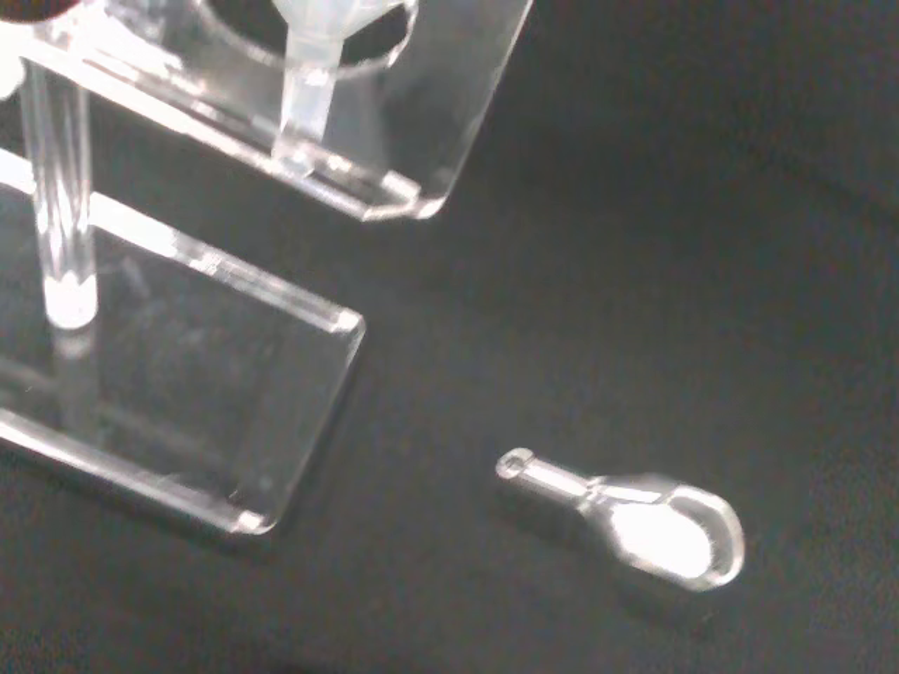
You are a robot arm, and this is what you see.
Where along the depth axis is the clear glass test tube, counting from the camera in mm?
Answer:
The camera sees the clear glass test tube at a depth of 232 mm.
